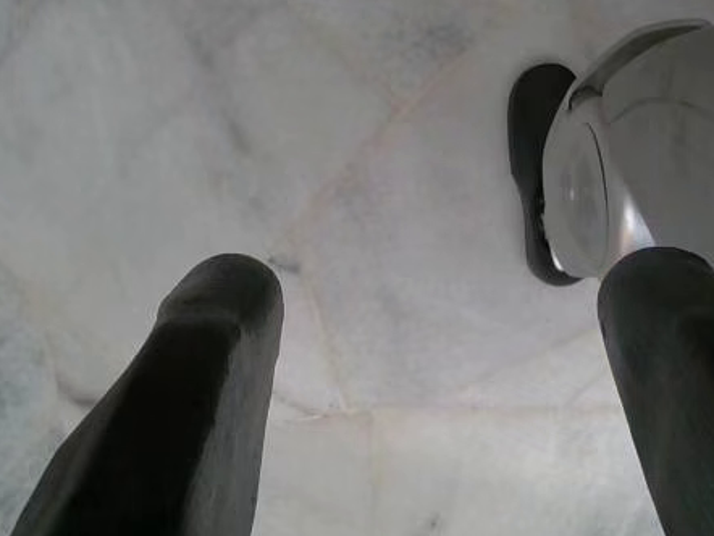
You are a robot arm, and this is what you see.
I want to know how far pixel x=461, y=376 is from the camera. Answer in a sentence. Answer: Pixel x=461, y=376 has a depth from the camera of 23.9 in.
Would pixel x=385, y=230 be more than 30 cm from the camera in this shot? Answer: yes
